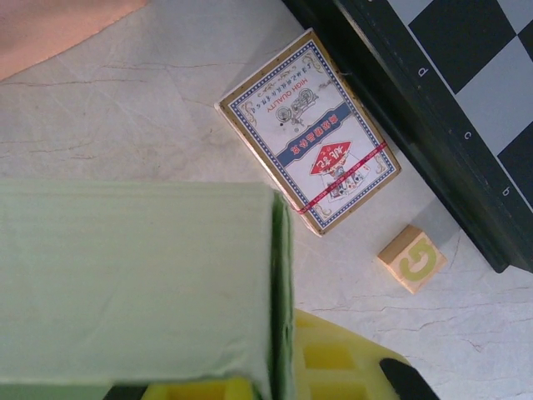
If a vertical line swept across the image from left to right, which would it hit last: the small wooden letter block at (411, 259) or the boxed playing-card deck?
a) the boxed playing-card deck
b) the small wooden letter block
b) the small wooden letter block
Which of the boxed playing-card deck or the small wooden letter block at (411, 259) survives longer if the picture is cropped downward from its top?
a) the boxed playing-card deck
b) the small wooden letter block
b) the small wooden letter block
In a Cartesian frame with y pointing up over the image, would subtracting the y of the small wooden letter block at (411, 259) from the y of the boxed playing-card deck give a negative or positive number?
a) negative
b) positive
b) positive
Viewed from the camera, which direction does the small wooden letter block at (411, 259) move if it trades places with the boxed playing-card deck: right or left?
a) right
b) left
b) left
